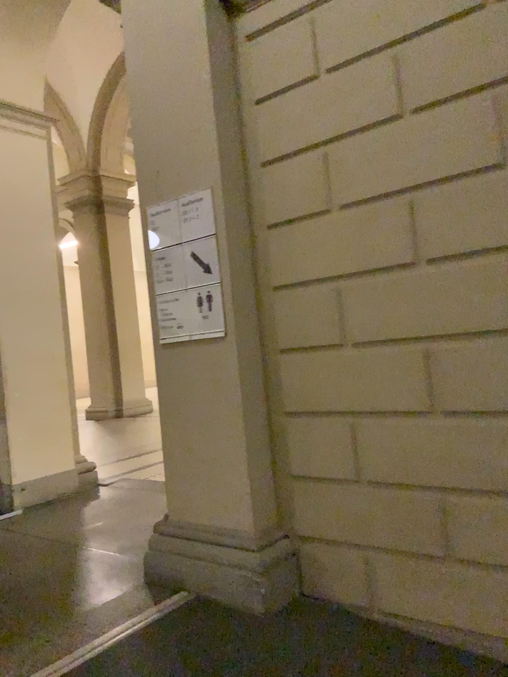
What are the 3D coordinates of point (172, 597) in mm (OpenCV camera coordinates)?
(-356, 1175, 2477)

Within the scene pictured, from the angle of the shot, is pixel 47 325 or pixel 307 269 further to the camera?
pixel 47 325

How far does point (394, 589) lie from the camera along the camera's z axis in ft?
7.31

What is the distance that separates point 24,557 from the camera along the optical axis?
321 cm

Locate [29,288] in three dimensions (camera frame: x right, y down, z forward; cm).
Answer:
(-182, -35, 458)

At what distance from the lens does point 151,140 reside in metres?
2.77

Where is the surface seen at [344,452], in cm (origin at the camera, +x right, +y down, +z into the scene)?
(38, 51, 235)

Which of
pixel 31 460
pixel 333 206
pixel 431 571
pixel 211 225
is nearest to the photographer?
pixel 431 571

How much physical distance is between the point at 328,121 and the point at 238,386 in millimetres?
1184

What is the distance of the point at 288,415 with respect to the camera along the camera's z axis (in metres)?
2.51

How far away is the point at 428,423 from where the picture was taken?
2119 mm

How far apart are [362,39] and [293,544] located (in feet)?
7.00

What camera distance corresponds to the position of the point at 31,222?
4660 millimetres

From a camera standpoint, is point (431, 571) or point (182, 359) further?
point (182, 359)

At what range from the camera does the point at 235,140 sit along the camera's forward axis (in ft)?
8.54

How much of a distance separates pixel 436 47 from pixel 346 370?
4.14 ft

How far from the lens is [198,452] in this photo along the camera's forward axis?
2652mm

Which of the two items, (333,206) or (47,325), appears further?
(47,325)

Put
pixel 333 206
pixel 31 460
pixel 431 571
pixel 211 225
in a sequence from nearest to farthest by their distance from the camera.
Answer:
pixel 431 571 < pixel 333 206 < pixel 211 225 < pixel 31 460

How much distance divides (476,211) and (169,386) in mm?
1562

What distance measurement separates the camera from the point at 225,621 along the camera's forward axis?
229cm

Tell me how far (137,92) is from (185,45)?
371mm

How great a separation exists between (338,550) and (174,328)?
1236 millimetres
